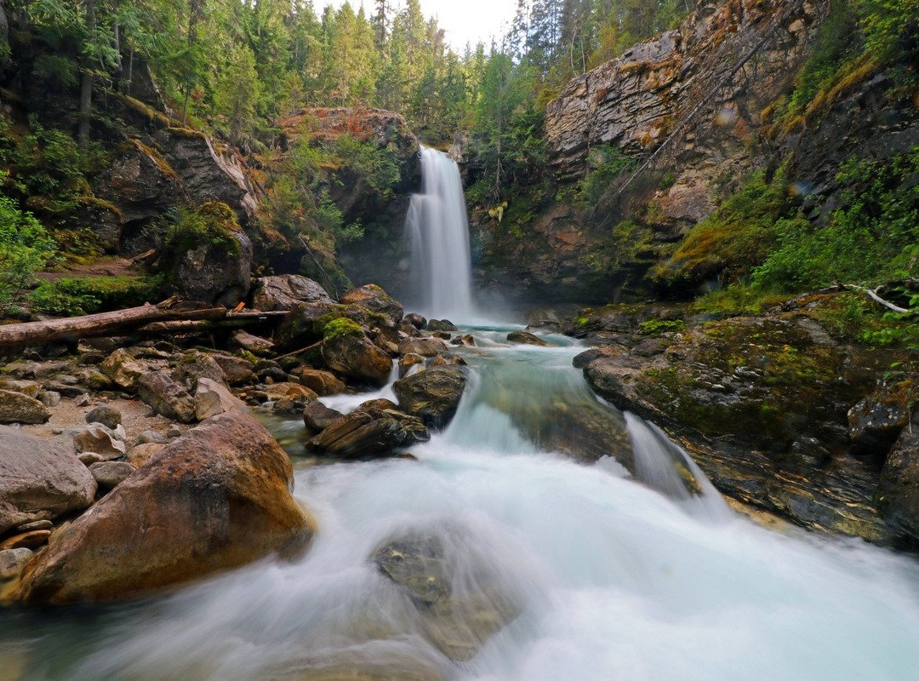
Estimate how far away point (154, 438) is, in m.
4.20
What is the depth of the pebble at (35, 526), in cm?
263.7
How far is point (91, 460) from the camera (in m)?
3.40
